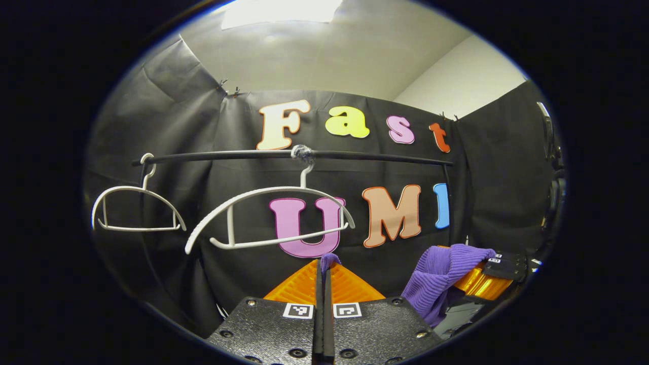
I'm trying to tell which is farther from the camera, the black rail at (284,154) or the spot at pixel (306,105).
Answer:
The spot at pixel (306,105)
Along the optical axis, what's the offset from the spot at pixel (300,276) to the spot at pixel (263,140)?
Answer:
56.1 centimetres
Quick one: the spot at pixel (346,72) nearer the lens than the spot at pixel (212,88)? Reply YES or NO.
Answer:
NO
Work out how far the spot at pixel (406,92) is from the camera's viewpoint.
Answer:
146.8 centimetres
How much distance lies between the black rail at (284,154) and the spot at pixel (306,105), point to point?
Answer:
58.2 centimetres
